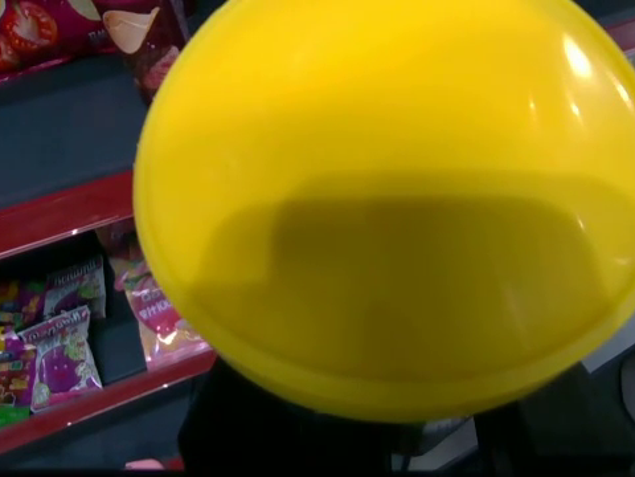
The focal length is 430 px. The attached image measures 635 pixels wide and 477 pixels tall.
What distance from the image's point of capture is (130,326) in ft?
2.44

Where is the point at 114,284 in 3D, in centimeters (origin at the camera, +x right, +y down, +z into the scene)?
(-35.7, 8.0, 78.9)

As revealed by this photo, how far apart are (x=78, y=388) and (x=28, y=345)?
0.12 m

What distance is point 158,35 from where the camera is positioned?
0.37 meters

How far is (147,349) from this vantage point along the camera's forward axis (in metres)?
0.71

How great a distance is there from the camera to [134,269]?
77.9cm

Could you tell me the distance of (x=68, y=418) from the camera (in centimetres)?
69.5

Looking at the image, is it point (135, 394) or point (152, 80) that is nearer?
point (152, 80)

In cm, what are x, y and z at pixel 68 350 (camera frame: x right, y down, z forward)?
(-39.0, 17.6, 70.3)

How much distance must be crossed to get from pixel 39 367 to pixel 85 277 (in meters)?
0.17

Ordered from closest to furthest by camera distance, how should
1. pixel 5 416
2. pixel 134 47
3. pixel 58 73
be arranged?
pixel 134 47 → pixel 58 73 → pixel 5 416

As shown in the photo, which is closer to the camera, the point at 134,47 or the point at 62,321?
the point at 134,47

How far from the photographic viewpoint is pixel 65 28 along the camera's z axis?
1.483 ft

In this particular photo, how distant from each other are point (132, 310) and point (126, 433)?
1.441 feet

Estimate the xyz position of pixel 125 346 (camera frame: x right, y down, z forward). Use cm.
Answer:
(-31.3, 17.6, 72.8)

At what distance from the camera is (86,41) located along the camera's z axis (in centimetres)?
46.6

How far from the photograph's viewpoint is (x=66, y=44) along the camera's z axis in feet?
1.52

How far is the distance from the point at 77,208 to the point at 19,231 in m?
0.05

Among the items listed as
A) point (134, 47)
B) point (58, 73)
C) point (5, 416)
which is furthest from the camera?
point (5, 416)

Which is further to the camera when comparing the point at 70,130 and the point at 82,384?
the point at 82,384

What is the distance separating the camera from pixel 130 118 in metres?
0.42

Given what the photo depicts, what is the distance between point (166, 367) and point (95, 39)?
18.69 inches
